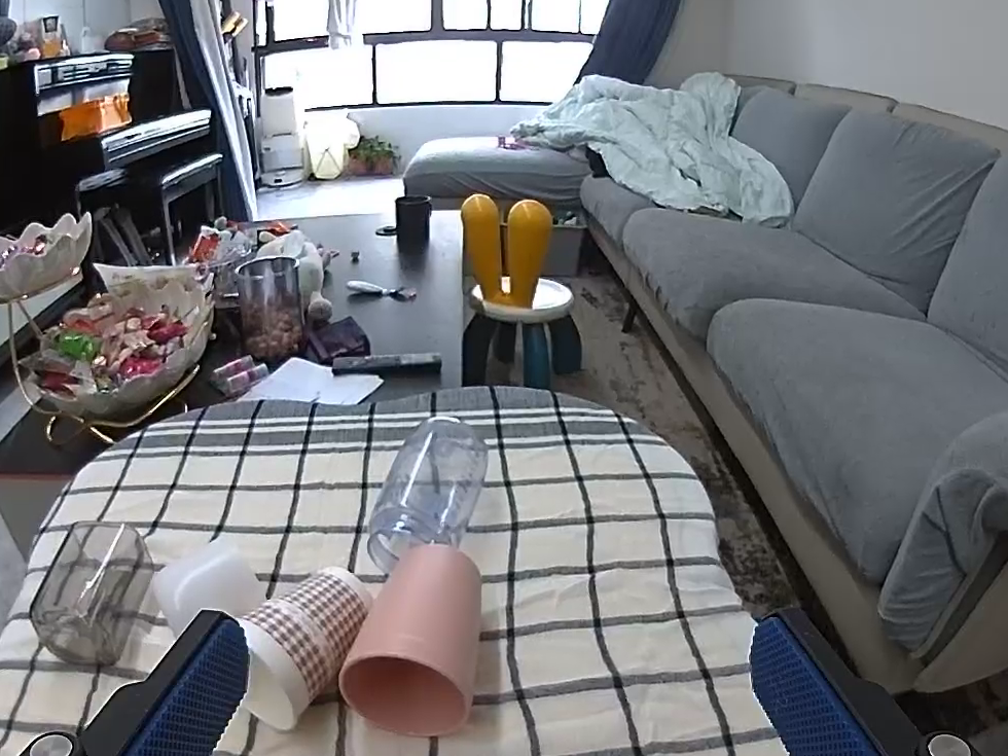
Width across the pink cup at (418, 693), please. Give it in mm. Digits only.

65

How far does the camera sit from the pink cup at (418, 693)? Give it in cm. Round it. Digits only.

35

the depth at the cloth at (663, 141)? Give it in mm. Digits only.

2219

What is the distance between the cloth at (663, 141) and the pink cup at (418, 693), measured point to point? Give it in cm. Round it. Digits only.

238

